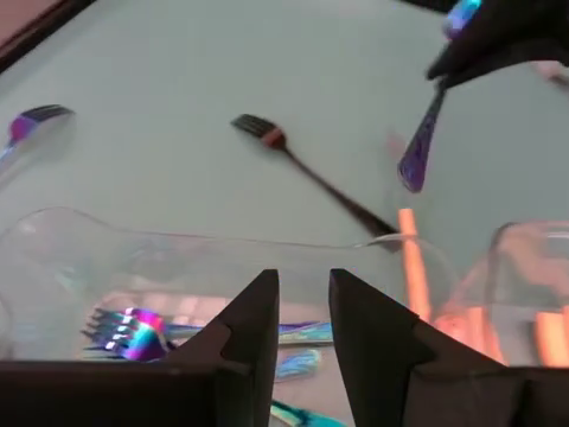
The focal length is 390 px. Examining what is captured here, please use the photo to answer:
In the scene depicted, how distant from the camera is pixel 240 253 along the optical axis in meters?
0.327

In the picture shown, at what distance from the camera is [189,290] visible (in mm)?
305

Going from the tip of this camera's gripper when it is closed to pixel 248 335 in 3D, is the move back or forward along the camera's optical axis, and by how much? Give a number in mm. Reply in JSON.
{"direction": "back", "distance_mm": 43}

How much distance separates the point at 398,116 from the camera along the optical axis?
42.8 cm

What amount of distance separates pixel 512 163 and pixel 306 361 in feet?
0.984

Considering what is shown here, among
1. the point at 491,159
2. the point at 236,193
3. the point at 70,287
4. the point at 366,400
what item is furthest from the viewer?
the point at 491,159

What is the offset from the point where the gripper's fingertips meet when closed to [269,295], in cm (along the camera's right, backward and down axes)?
(-0.8, 2.5, -0.2)

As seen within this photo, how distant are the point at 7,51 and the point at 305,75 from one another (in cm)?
33.8

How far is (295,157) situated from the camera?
0.386 meters

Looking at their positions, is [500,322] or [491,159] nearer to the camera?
[500,322]

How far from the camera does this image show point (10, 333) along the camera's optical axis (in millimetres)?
274

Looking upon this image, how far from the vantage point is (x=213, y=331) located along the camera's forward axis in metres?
0.068

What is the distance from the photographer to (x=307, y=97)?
0.432 m

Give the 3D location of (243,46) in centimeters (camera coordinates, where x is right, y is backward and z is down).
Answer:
(-5.1, -47.0, -20.5)

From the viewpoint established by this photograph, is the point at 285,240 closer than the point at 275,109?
Yes

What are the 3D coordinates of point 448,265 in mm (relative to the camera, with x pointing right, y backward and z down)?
(142, -339, 45)

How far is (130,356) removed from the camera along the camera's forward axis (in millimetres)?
262

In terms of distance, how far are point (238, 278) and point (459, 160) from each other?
0.845ft

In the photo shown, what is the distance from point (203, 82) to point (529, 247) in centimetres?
35.3

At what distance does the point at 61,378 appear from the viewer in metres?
0.034

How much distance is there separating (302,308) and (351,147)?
7.08 inches

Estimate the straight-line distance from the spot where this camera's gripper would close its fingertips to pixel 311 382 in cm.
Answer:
19.6

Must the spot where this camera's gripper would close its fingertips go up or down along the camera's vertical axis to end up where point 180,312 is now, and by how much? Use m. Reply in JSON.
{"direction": "down", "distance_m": 0.057}

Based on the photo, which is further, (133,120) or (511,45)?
(133,120)

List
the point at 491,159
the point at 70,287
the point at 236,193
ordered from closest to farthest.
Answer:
the point at 70,287 < the point at 236,193 < the point at 491,159

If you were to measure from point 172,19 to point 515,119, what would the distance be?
0.430 meters

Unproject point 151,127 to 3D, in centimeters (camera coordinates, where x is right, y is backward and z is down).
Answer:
(-13.9, -39.3, -8.9)
